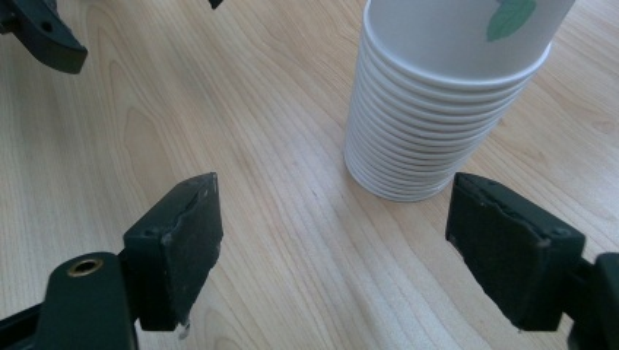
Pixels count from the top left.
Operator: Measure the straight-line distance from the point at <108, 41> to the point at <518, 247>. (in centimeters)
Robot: 32.4
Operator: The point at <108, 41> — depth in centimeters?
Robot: 27.0
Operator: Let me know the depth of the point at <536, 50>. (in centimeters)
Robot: 10.6
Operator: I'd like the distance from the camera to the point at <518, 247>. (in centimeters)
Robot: 6.8
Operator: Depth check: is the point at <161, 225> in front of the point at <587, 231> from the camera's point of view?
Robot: Yes.
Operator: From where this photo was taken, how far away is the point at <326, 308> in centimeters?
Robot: 16.2
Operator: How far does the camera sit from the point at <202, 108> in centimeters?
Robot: 23.1
